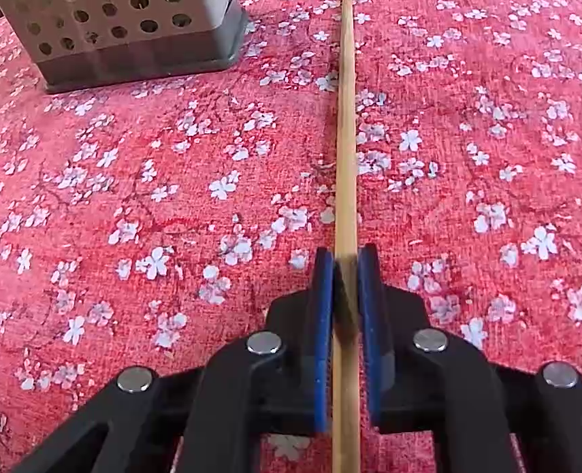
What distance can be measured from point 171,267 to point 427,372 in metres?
0.098

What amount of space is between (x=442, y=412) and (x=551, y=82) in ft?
0.551

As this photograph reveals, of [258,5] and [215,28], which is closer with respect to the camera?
[215,28]

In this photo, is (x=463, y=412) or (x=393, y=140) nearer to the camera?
(x=463, y=412)

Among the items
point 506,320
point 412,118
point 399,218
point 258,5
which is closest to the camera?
point 506,320

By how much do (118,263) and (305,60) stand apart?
0.126 meters

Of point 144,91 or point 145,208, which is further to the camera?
point 144,91

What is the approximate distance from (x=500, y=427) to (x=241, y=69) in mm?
186

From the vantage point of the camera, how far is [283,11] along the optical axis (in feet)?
0.711

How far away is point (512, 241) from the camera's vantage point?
0.409 feet

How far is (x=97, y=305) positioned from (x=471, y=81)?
0.179 m

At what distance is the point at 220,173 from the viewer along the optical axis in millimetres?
161

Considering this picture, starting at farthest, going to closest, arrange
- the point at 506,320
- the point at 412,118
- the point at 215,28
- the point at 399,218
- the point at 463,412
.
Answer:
the point at 215,28 → the point at 412,118 → the point at 399,218 → the point at 506,320 → the point at 463,412

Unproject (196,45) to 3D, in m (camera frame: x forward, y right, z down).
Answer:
(0.189, -0.049, -0.092)

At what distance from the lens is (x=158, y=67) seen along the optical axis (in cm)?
20.0

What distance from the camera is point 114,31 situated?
0.595 ft

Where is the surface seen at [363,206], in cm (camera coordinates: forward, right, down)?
(14.3, 2.5, -1.0)

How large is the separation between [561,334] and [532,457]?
0.064 metres

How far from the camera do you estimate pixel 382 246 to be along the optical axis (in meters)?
0.134

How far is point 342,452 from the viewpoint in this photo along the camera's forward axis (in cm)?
10.1

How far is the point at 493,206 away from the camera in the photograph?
0.434 feet

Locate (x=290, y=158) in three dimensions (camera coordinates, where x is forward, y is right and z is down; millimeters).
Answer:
(159, 0, -30)

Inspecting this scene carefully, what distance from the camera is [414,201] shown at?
0.459 ft
